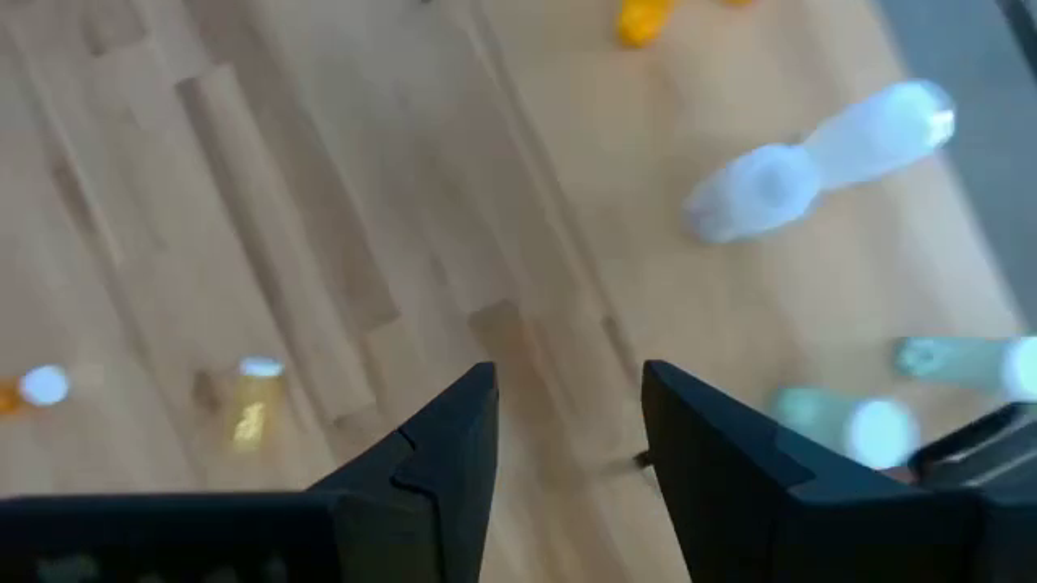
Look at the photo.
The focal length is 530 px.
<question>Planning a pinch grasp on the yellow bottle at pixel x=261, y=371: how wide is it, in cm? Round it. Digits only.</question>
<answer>3</answer>
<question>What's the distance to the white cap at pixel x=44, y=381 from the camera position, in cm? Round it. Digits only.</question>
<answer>36</answer>
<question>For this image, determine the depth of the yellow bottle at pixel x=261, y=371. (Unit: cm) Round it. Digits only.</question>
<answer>37</answer>
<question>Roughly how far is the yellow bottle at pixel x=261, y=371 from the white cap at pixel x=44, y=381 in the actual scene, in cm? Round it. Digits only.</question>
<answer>15</answer>
